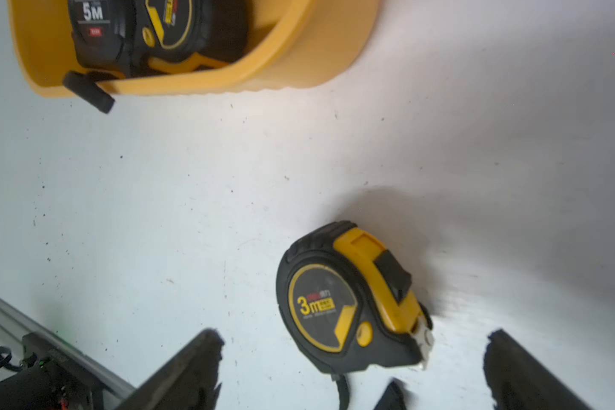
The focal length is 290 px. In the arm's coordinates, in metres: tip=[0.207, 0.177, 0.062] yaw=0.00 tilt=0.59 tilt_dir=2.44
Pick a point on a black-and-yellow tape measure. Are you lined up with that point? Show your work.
Black-and-yellow tape measure: pixel (357, 319)
Where the gripper would land: (374, 312)
Offset right in the image ≈ -0.007 m
Offset up in the image ≈ -0.005 m
Image right, in the arm's axes = (cos(yaw), sin(yaw)) = (cos(0.00), sin(0.00)) = (1.000, 0.000)
Image up, in the arm's axes = (-sin(yaw), cos(yaw)) = (0.000, 1.000)
Move = offset right · image right + offset up · image up = -0.007 · (1.000, 0.000) + (-0.005) · (0.000, 1.000) = (-0.007, -0.005) m
Target = tip + move = (0.207, 0.177) + (-0.007, -0.005) = (0.200, 0.172) m
Length of the move = √((-0.007)² + (-0.005)²) = 0.009 m
Lined up (within 0.02 m)? 0.009 < 0.02, so yes
